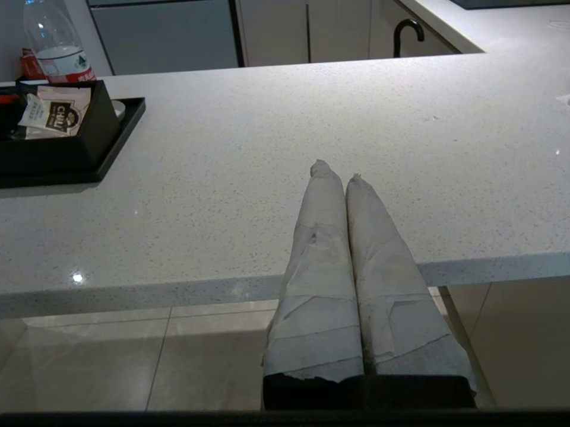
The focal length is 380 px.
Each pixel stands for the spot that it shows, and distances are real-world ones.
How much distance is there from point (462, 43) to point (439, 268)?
78.4cm

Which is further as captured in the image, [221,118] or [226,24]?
[226,24]

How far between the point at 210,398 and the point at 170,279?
38.93 inches

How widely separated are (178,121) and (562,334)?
2.818 ft

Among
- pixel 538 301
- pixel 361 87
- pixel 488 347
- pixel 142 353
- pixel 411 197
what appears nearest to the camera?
pixel 411 197

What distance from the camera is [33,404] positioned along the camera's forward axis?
1.231m

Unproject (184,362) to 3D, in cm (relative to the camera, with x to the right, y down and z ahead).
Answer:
(-33.1, 49.9, 129.9)

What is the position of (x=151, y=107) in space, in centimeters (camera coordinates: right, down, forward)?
(-23.0, -18.3, 67.9)

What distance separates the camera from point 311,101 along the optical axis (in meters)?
0.658

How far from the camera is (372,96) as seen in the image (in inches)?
26.00

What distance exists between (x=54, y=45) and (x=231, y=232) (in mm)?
389

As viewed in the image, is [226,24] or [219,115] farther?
[226,24]

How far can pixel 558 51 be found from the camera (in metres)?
0.782

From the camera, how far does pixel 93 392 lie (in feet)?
4.090

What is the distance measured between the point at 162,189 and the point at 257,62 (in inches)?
70.64

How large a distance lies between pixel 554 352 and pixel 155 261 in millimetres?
850

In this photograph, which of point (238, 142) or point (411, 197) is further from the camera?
point (238, 142)

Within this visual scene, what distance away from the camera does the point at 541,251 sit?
35.6cm

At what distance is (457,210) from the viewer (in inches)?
16.13

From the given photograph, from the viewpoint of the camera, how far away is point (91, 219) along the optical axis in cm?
44.6

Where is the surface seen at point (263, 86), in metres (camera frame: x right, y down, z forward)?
(-0.039, -0.239, 0.724)

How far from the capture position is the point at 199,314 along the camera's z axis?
4.717 feet

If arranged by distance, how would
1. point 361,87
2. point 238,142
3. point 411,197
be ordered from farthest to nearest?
point 361,87
point 238,142
point 411,197
